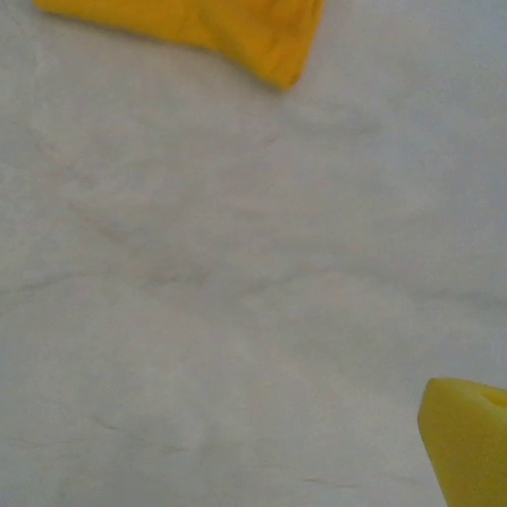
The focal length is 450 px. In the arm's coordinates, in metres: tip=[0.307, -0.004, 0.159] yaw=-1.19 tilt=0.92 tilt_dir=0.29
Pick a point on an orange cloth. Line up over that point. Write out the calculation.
Orange cloth: at (252, 13)
Going straight down, the gripper lands at: (160, 435)
Gap right in the image ~ 0.056 m
Gap up in the image ~ 0.269 m
Image right, in the arm's axes = (cos(yaw), sin(yaw)) = (cos(-1.19), sin(-1.19)) = (0.372, -0.928)
Image up, in the arm's axes = (-sin(yaw), cos(yaw)) = (0.928, 0.372)
Move = gap right * image right + gap up * image up = 0.056 * (0.372, -0.928) + 0.269 * (0.928, 0.372) = (0.270, 0.048) m
Goal = tip + move = (0.307, -0.004) + (0.270, 0.048) = (0.577, 0.044) m
Distance to move = sqrt(0.270**2 + 0.048**2) = 0.274 m
Lined up before moving (within 0.02 m)? 0.274 >= 0.02, so no
